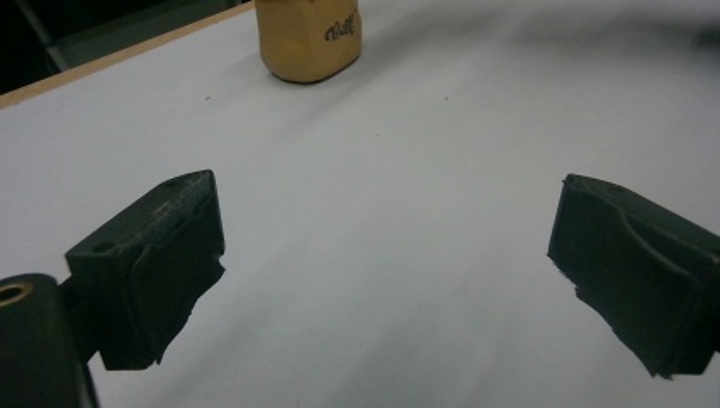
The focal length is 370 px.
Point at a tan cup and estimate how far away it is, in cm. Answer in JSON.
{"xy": [309, 39], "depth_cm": 26.2}
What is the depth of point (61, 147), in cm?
25.5
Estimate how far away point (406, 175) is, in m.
0.202
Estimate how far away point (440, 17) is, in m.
0.365
